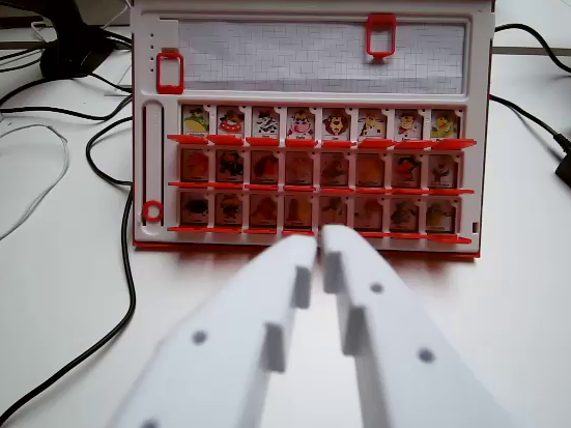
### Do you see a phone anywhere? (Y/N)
N.

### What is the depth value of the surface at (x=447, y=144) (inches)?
11.5 inches.

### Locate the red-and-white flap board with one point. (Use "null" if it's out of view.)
(x=309, y=63)

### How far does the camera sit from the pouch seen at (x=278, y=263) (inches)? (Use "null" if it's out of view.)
null

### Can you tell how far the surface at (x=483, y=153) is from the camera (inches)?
12.1 inches.

